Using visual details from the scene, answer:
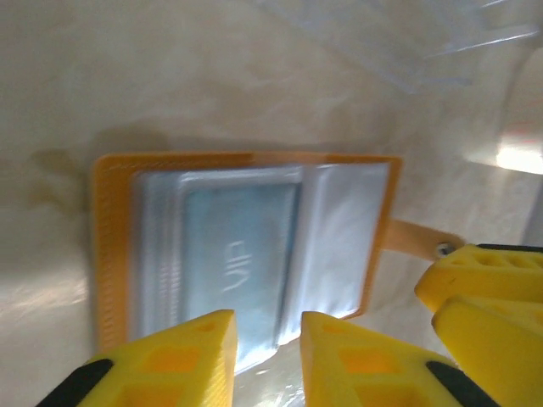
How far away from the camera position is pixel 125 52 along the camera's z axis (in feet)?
0.318

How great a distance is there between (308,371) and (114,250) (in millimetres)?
69

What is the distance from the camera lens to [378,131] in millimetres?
188

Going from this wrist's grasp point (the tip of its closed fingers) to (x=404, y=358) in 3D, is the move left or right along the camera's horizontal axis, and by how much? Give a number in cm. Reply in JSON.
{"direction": "right", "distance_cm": 2.6}

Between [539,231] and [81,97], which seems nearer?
[81,97]

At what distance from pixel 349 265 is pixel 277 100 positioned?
0.104m

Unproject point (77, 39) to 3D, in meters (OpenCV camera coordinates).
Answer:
(-0.051, -0.045, 0.089)

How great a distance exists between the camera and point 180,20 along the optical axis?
10.4 cm

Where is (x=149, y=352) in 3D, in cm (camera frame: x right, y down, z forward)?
(-2.4, 3.0, 6.8)

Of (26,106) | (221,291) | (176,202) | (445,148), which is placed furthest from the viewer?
(445,148)

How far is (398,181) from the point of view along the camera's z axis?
0.707 ft

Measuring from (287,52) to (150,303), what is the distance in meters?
0.109

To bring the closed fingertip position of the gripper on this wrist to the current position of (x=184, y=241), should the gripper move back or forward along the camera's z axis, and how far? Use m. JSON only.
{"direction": "forward", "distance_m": 0.021}

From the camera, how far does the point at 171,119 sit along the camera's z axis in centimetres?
11.1

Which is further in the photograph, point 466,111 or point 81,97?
point 466,111

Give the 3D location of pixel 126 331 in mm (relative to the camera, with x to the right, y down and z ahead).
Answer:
(-49, 44, 117)

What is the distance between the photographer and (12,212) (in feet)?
0.298

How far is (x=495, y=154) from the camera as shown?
32.0 centimetres

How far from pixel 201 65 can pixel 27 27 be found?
0.159 feet

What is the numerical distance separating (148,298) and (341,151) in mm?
115

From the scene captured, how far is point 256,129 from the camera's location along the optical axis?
134 millimetres

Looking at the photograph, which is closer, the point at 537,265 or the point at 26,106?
the point at 26,106

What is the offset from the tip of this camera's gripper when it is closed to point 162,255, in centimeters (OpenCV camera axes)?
(-3.5, -1.8, 1.8)

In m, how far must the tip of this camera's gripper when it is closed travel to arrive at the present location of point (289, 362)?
0.121

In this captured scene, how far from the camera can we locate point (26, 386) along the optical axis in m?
0.107

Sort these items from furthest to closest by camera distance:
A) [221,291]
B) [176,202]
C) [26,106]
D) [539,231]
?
1. [539,231]
2. [221,291]
3. [176,202]
4. [26,106]

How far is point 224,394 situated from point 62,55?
94 millimetres
